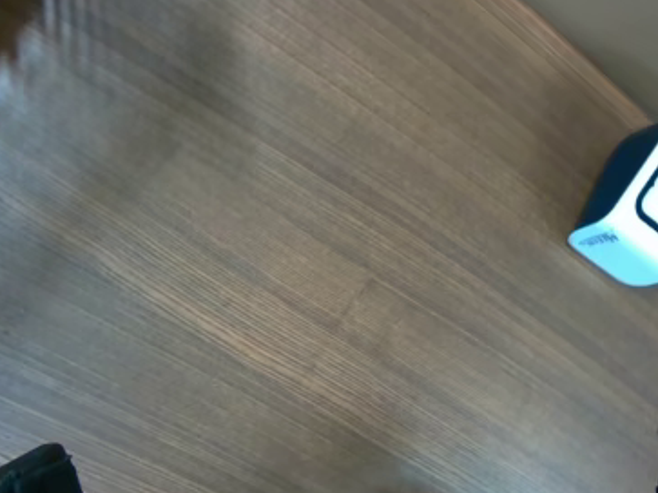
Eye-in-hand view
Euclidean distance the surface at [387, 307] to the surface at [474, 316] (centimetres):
7.5
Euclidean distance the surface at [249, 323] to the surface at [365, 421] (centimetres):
11.2
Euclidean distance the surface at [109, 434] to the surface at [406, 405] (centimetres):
20.7
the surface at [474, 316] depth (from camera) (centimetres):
46.3
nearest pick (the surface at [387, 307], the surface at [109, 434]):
surface at [109, 434]
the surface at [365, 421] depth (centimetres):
42.9
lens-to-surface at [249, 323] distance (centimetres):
41.5
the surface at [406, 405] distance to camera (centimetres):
43.9
